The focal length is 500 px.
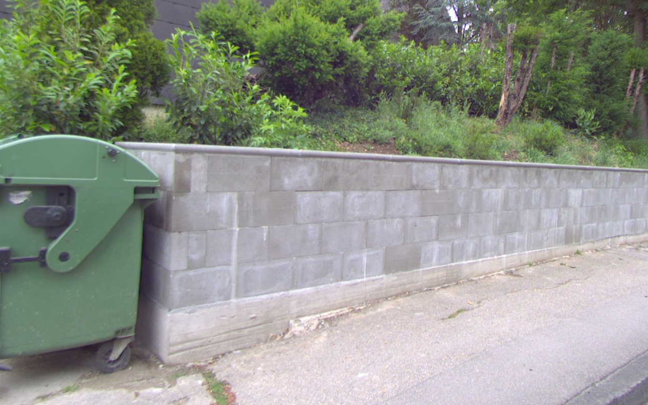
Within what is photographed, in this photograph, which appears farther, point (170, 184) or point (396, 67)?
point (396, 67)

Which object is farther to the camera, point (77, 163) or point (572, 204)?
point (572, 204)

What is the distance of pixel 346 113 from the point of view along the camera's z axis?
749 cm

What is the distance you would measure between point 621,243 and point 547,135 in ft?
7.80

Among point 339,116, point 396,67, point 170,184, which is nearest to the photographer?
point 170,184

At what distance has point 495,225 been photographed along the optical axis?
18.5 feet

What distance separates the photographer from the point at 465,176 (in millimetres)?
5247

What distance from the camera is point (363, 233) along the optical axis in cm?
440

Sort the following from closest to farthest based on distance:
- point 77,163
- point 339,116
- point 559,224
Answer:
point 77,163 < point 559,224 < point 339,116

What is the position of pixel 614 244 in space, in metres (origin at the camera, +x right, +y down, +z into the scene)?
(4.51, 0.62, 7.62)

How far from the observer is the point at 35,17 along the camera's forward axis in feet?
14.5

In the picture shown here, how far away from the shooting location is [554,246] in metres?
6.53

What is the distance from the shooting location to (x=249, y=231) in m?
3.72

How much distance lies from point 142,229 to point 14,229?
2.36ft

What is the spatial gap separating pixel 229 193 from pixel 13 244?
1.30m

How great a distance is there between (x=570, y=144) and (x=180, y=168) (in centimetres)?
946

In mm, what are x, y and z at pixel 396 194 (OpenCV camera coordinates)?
(675, -71, 4630)

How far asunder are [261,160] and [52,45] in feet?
7.03

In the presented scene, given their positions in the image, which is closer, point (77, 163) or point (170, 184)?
point (77, 163)

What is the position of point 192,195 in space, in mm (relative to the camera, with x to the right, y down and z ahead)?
(-878, -49, 3454)

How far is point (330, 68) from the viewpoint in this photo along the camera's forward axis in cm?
658

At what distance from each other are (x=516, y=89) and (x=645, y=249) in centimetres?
410

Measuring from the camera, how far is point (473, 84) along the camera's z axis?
11020 mm
